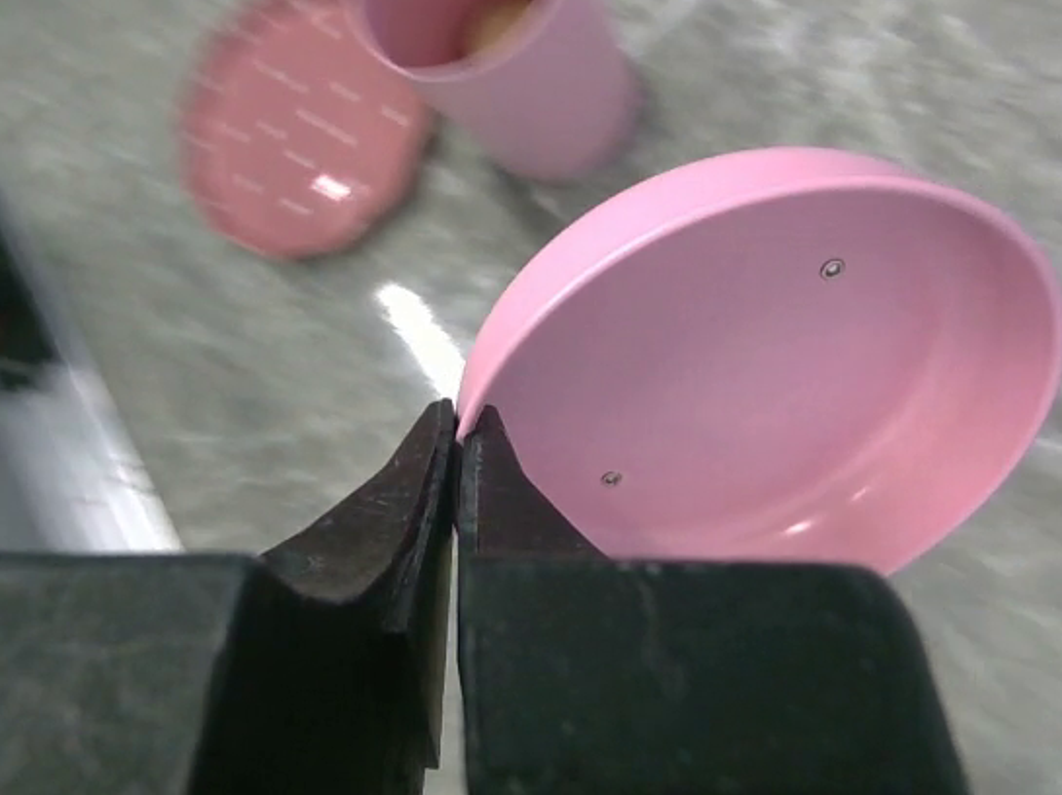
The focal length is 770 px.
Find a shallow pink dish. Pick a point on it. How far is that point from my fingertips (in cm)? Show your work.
Where the fingertips would meet: at (462, 420), depth: about 14.9 cm
Shallow pink dish: at (784, 353), depth: about 14.9 cm
Forward = object depth - fingertip depth = 14.9 - 14.9 = 0.0 cm
Right of the fingertips: about 6.3 cm
Down from the fingertips: about -1.3 cm
Straight-line distance = sqrt(forward^2 + right^2 + down^2) = sqrt(0.0^2 + 6.3^2 + (-1.3)^2) = 6.4 cm
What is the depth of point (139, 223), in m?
0.58
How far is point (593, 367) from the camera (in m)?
0.14
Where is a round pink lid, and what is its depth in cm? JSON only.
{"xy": [304, 133], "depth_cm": 52.3}
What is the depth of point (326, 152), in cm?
51.5
